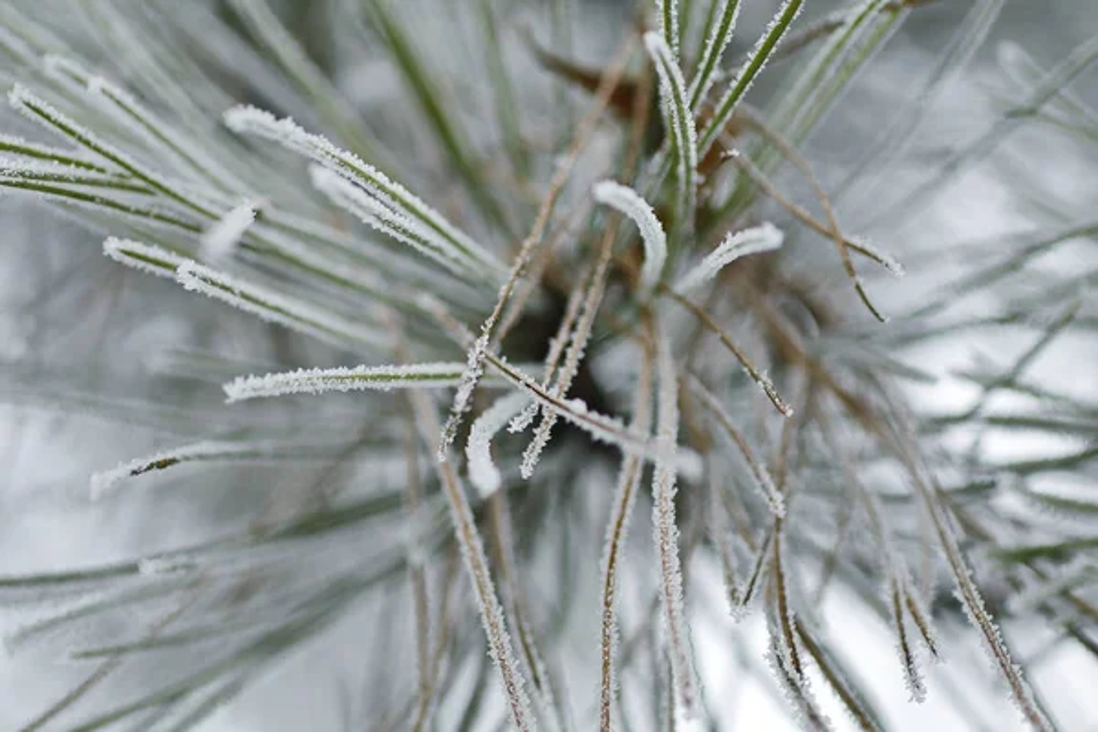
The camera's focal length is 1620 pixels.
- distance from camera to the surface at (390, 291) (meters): 0.247
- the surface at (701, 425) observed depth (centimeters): 25.1
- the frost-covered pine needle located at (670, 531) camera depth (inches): 7.5
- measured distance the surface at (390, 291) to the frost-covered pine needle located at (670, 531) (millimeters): 75
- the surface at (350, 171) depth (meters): 0.191
